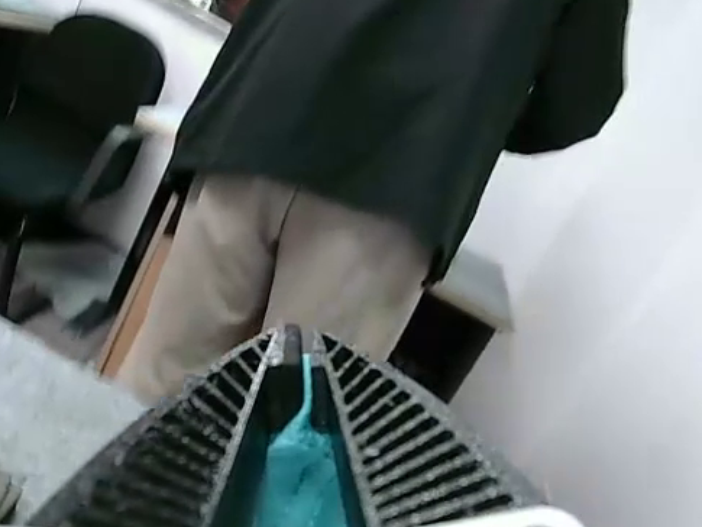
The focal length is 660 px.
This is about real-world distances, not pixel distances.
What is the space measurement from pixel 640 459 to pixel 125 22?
62.09 inches

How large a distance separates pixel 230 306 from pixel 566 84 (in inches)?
18.48

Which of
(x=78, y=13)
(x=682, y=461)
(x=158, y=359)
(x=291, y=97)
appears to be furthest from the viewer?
(x=78, y=13)

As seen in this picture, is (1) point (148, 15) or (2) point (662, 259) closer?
(2) point (662, 259)

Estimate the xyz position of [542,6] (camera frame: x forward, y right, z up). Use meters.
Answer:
(0.654, 0.191, 0.256)

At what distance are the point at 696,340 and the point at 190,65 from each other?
1.41m

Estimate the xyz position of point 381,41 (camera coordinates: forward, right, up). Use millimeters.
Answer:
(645, 30, 221)

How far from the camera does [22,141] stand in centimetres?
178.6

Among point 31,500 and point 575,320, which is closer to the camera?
point 31,500

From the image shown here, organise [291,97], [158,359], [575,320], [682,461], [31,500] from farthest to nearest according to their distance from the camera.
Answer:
[575,320] > [682,461] > [158,359] > [291,97] > [31,500]

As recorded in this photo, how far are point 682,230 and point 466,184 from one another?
2.347 ft

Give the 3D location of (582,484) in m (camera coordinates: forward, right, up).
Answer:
(1.288, 0.435, -0.414)

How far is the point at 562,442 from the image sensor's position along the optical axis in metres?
1.37

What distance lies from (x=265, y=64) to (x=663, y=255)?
36.01 inches

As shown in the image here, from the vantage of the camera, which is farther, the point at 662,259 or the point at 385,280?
the point at 662,259

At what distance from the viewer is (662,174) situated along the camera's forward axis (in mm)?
1327

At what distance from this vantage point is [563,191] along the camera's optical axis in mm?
1553

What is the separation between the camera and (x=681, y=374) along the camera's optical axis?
113.8 cm

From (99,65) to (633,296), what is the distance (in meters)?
1.45

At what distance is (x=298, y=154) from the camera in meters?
0.68

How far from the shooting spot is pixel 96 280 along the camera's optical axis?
191.3 cm

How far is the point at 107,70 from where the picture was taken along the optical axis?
1.76m

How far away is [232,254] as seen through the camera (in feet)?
2.52
